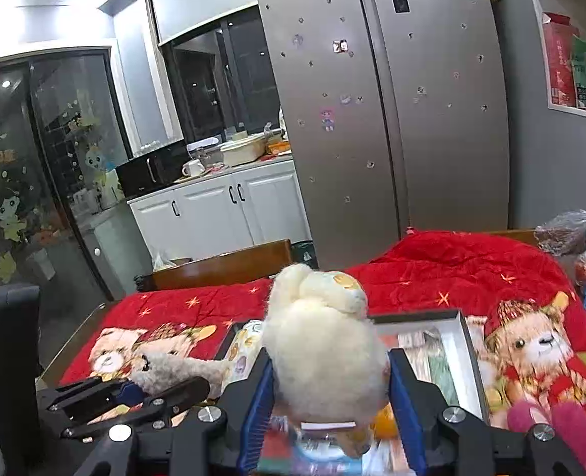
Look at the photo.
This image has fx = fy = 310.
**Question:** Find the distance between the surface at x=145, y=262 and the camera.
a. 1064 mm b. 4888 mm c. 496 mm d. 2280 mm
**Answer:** d

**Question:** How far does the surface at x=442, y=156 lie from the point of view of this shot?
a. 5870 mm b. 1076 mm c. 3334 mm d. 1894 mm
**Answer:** b

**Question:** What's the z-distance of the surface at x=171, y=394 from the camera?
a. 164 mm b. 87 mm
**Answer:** a

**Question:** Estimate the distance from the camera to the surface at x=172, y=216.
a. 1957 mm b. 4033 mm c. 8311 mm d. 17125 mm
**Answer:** a

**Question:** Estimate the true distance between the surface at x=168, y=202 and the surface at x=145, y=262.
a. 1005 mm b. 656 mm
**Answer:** b

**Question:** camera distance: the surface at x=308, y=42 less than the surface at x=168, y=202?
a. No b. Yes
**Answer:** b

